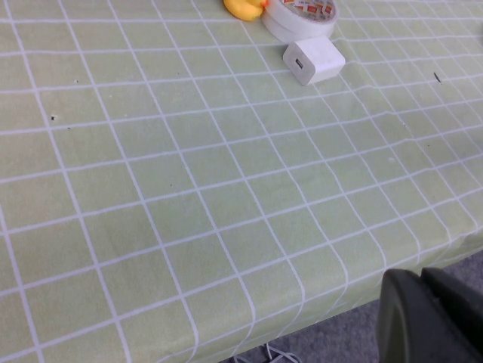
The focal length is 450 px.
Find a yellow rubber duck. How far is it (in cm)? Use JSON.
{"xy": [247, 11], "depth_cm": 51.6}
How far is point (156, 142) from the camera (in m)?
0.387
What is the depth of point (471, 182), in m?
0.522
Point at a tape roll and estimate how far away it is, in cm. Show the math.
Pixel: (289, 26)
Endpoints: (262, 21), (335, 23)
Span in the image = sqrt((335 - 262)**2 + (23 - 21)**2) = 73 px
Real span ~ 8.5 cm
Distance from the camera = focal length * real span / span in the image = 450 * 8.5 / 73 = 52.4 cm
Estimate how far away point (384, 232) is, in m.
0.429
